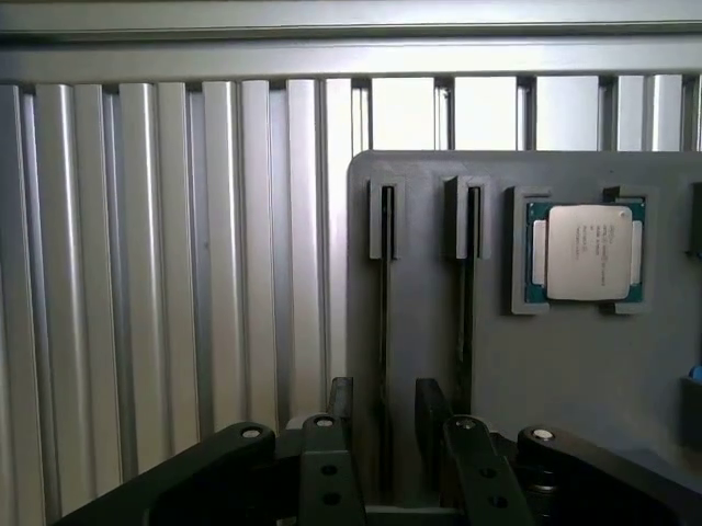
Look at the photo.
The width of the processor chip is 3.8cm.
The gray holder has a depth from the camera of 20.5cm.
The ram appears at a camera distance of 20.2cm.
The distance from the gray holder seen at (570, 362) to the ram seen at (387, 318) is 9.1cm.
The distance between the lens and the processor chip is 18.9cm.
